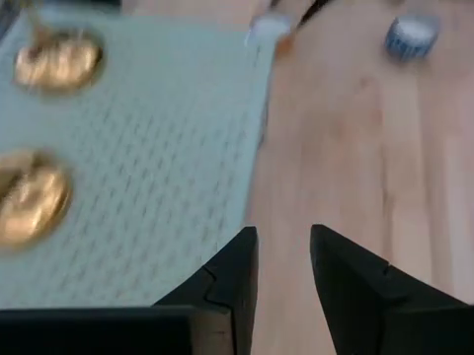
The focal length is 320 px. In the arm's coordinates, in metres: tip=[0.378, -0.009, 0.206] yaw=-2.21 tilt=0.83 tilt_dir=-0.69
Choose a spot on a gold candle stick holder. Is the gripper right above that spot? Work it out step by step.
Gold candle stick holder: at (58, 63)
Going straight down, the gripper lands at: (252, 304)
Gap right in the image ≈ -0.145 m
Gap up in the image ≈ 0.144 m
Image right, in the arm's axes = (cos(yaw), sin(yaw)) = (cos(-2.21), sin(-2.21)) = (-0.597, -0.803)
Image up, in the arm's axes = (-sin(yaw), cos(yaw)) = (0.803, -0.597)
Move = gap right × image right + gap up × image up = -0.145 × (-0.597, -0.803) + 0.144 × (0.803, -0.597) = (0.202, 0.030) m
Target = tip + move = (0.378, -0.009) + (0.202, 0.030) = (0.580, 0.021) m
Length of the move = √(0.202² + 0.030²) = 0.204 m
Lined up (within 0.02 m)? 0.204 ≥ 0.02, so no
